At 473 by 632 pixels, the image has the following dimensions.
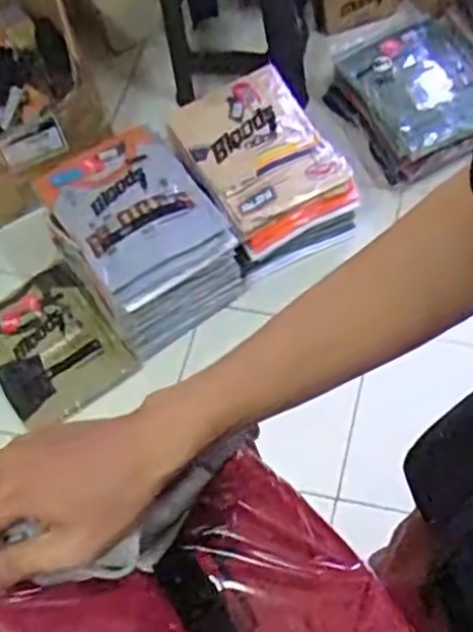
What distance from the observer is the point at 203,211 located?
5.073 ft

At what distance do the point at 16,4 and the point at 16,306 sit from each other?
38.75 inches

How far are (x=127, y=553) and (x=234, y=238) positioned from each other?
114.1 centimetres

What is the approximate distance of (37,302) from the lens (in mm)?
1784

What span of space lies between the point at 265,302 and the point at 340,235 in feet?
0.757

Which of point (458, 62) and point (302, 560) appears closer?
point (302, 560)

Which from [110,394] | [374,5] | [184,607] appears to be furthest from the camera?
[374,5]

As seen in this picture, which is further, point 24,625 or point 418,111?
point 418,111

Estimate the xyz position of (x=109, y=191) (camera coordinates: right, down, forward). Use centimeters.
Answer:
(-25.8, -24.8, 160.3)

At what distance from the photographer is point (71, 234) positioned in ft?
5.149

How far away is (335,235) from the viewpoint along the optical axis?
172.1cm

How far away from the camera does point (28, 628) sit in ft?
1.286

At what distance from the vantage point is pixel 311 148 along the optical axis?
1635 millimetres

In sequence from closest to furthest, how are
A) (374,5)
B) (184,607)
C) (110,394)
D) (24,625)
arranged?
(24,625) → (184,607) → (110,394) → (374,5)

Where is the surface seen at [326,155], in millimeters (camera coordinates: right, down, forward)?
(197, -334, 1631)

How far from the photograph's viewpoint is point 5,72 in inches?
85.27

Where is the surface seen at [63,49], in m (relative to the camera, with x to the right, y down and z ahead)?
(-0.480, -0.739, 2.260)

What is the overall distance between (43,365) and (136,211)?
0.408 m

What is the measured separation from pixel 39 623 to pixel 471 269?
0.311 meters

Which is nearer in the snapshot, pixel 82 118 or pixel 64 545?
pixel 64 545

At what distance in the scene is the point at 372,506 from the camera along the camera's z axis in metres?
1.430

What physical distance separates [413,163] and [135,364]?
0.775 metres

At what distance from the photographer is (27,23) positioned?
210.3 centimetres
